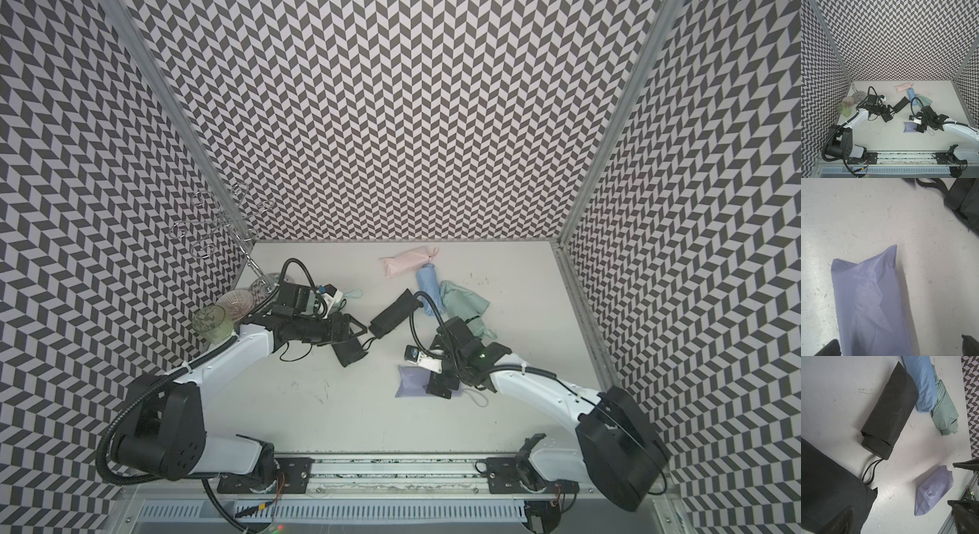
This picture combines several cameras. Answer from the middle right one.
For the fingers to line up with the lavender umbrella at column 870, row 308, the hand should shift 2 centimetres to the left.
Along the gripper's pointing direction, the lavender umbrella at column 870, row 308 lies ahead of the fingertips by 3 centimetres.
